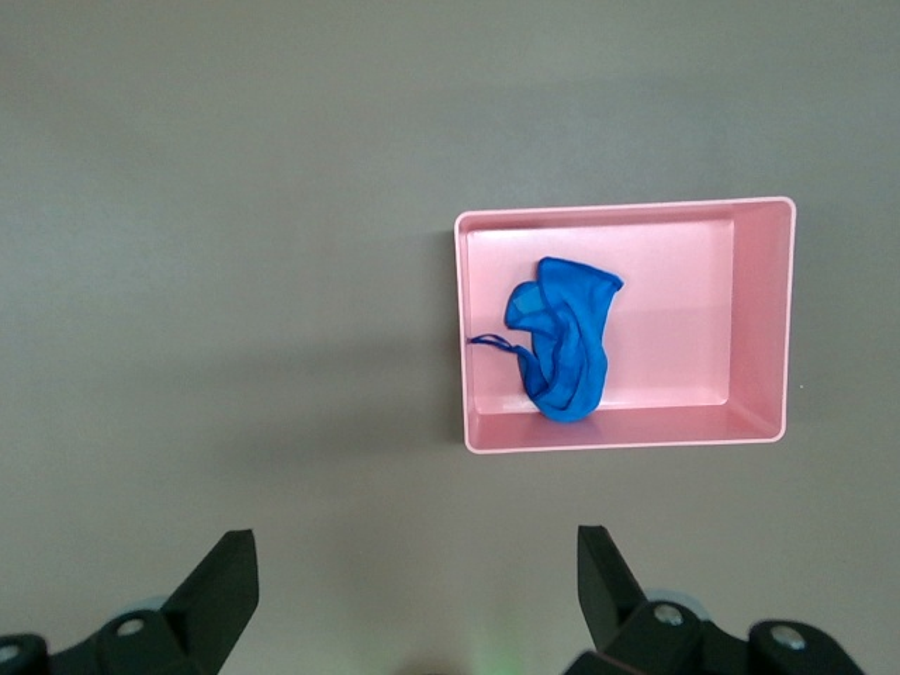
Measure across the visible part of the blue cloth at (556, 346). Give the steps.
Real size ≈ 16.2 cm
Edges: (523, 384), (618, 277)
Size in pixels = sqrt((618 - 523)^2 + (384 - 277)^2) = 143 px
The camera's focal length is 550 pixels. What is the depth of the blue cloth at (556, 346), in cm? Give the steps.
Depth = focal length * real size / size in pixels = 550 * 16.2 / 143 = 62.3 cm
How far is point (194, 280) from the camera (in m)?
0.64
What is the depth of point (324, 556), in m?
0.69
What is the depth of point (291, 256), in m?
0.63
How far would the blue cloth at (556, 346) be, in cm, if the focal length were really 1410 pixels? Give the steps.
Depth = focal length * real size / size in pixels = 1410 * 16.2 / 143 = 159.7 cm
